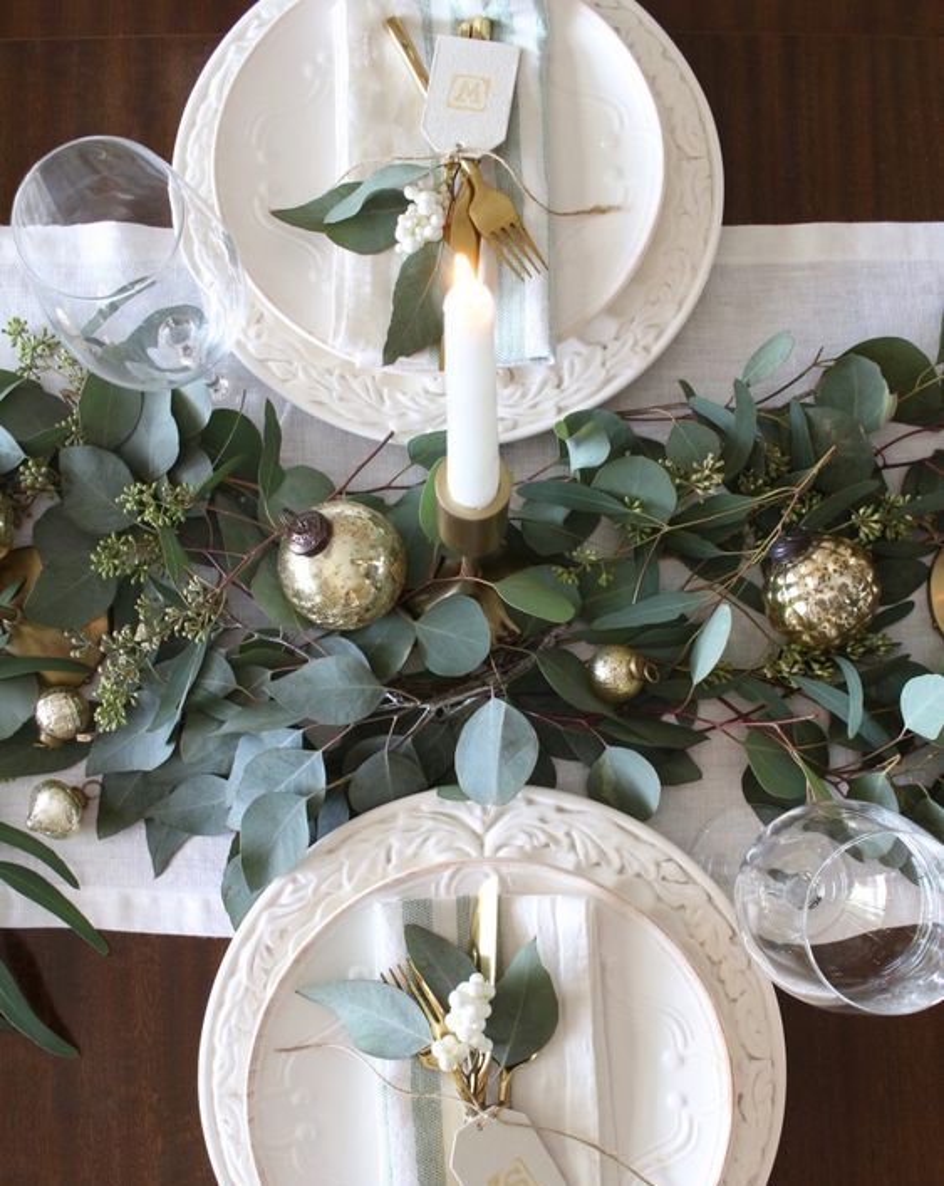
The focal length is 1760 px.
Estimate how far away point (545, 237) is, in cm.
94.4
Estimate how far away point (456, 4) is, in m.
0.961
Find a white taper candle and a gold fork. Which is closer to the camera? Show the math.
White taper candle: pixel (470, 390), depth ≈ 73.6 cm
Gold fork: pixel (502, 227), depth ≈ 92.6 cm
Comparison: 73.6 < 92.6
Closer to the camera: white taper candle
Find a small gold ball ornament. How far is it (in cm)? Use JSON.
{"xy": [342, 566], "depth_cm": 87.9}
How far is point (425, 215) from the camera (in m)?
0.914
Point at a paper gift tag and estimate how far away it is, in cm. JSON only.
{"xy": [470, 94], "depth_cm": 94.8}
